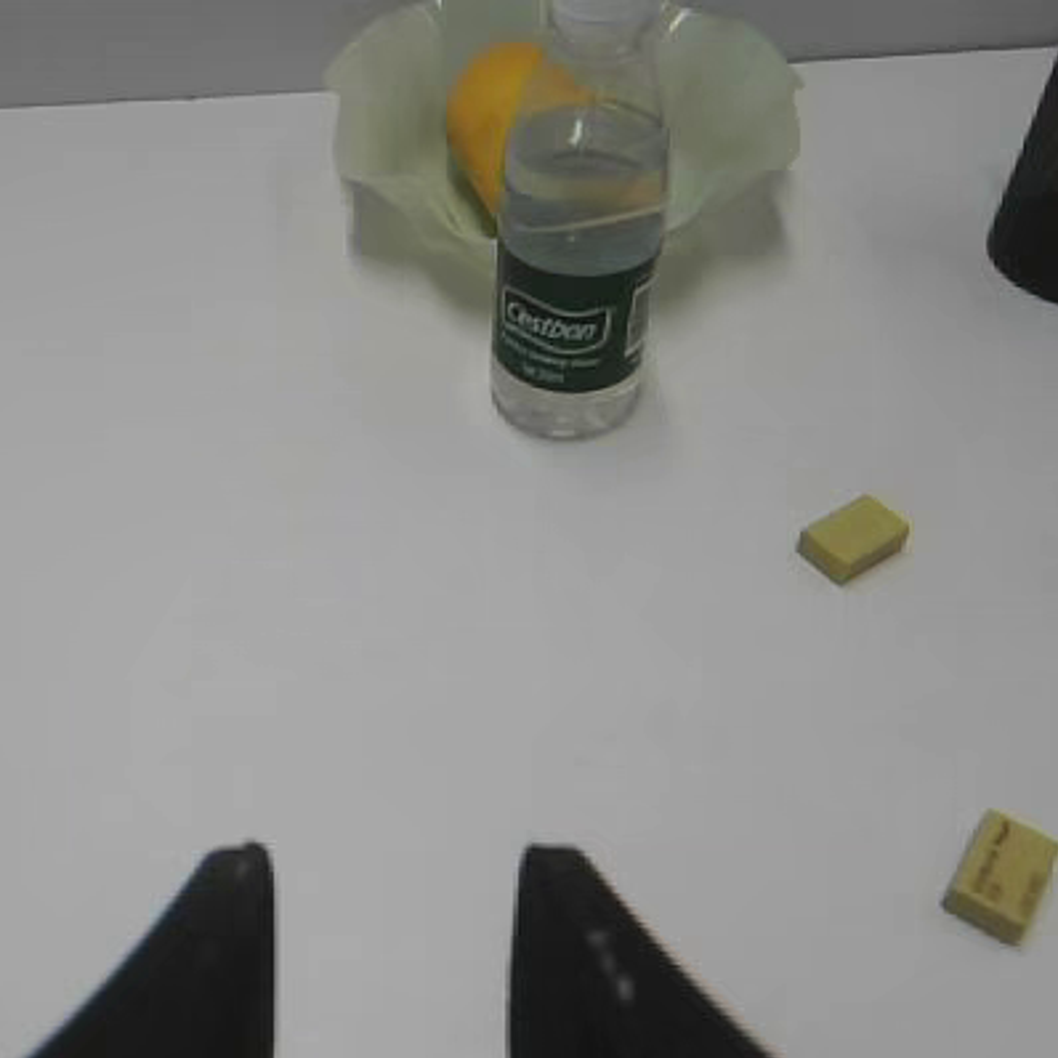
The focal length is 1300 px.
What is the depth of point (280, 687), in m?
0.430
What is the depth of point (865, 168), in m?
0.627
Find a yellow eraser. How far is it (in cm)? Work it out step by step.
Position in the image: (1003, 878)
Edges: (980, 927), (1026, 828)
Span in pixels = √((1026 - 980)² + (927 - 828)²) = 109 px
Physical span ≈ 3.2 cm
Depth = focal length × physical span / span in pixels = 1300 × 3.2 / 109 = 38.2 cm
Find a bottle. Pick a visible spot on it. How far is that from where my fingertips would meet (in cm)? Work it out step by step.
Where the fingertips would meet: at (386, 933), depth ≈ 12.0 cm
Bottle: at (588, 139), depth ≈ 42.5 cm
Forward = object depth - fingertip depth = 42.5 - 12.0 = 30.5 cm
Right of the fingertips ≈ 7.1 cm
Down from the fingertips ≈ -17.7 cm
Distance = √(forward² + right² + down²) = √(30.5² + 7.1² + (-17.7)²) = 36.0 cm
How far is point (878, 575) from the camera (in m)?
0.455
